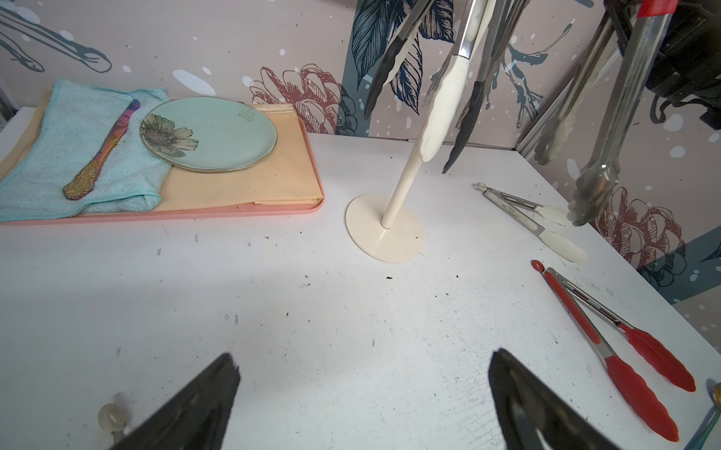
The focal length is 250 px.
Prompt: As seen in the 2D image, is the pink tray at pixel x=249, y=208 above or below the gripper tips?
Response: The pink tray at pixel x=249, y=208 appears above the gripper tips in the 2D image.

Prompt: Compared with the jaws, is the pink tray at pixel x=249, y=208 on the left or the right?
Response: Left, as far as I can tell.

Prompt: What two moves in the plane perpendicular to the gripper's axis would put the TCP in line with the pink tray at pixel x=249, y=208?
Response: You'd move 15.9 centimetres left and 6.4 centimetres down.

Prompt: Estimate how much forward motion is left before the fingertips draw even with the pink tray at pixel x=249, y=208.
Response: Around 27.2 centimetres forward.

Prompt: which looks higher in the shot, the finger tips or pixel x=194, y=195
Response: In the shot, pixel x=194, y=195 appears higher than the finger tips.

